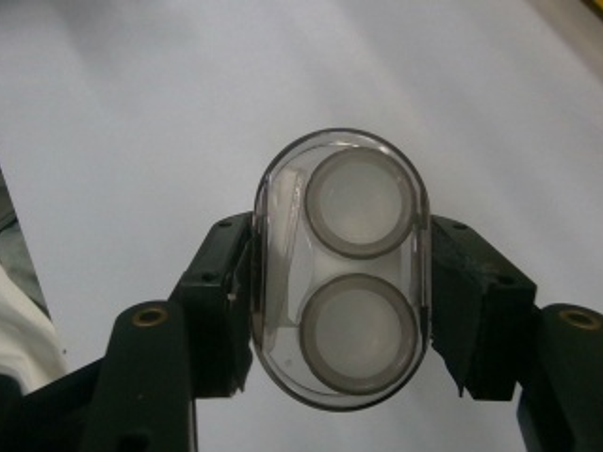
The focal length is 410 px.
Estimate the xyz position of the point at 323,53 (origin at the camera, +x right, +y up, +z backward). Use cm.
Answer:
(1.4, 11.2, -26.5)

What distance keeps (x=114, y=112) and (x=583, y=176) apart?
28.7 cm

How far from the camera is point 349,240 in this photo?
0.264 feet

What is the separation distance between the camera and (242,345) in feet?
0.263

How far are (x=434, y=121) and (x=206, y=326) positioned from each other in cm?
21.4

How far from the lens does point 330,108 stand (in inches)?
9.99

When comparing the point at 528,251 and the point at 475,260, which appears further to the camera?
the point at 528,251

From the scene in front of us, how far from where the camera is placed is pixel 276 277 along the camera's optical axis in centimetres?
8.7

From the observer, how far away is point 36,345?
0.295m

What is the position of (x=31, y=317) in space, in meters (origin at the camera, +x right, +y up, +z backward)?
(-0.204, -0.069, -0.305)

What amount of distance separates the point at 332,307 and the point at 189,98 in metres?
0.223

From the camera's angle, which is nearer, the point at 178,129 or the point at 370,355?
the point at 370,355

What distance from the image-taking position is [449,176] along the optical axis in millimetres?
236

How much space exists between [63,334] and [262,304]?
7.72 inches

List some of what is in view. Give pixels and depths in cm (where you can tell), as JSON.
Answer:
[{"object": "white bench", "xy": [132, 113], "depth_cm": 26.5}, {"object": "clear twin-well case", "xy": [342, 270]}]

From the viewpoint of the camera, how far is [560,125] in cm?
23.9

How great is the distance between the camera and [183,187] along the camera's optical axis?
0.248 m

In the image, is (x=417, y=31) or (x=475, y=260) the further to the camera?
(x=417, y=31)
